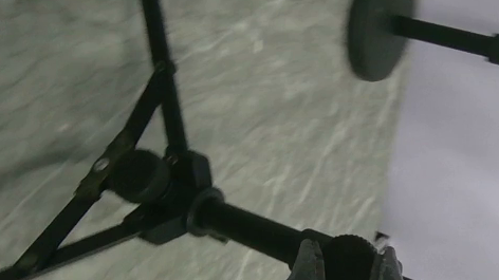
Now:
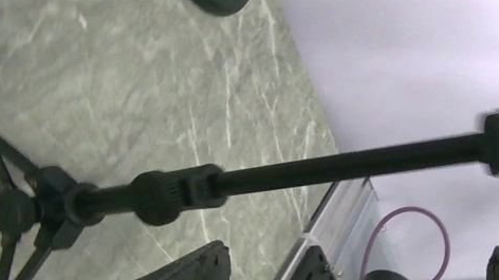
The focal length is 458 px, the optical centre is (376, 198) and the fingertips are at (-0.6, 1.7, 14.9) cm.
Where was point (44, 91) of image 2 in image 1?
[192, 101]
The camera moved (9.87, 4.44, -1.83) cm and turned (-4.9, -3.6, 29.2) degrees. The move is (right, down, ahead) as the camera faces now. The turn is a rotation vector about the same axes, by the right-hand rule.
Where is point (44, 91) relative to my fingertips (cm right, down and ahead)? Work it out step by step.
Same point in image 1: (192, 101)
Lens distortion: small
Without the rotation = (192, 101) rotated by (4.9, 3.6, -29.2) degrees = (188, 159)
Parallax in x = 188 - 44 = 144 px
Pixels from centre = 188 - 376 = -188 px
Depth = (focal length * move right - pixels from centre * move ahead) / parallax = (458 * 9.87 - (-188) * (-1.83)) / 144 = (4520.46 - 344.04) / 144 = 4176.42 / 144 = 29.0 cm
Right of the camera: about -21.3 cm
Down from the camera: about -6.9 cm
Offset = (right, down, depth) - fingertips = (-21.3, -6.9, 29.0) - (-0.6, 1.7, 14.9) = (-20.7, -8.6, 14.1) cm
Between the fingers? no
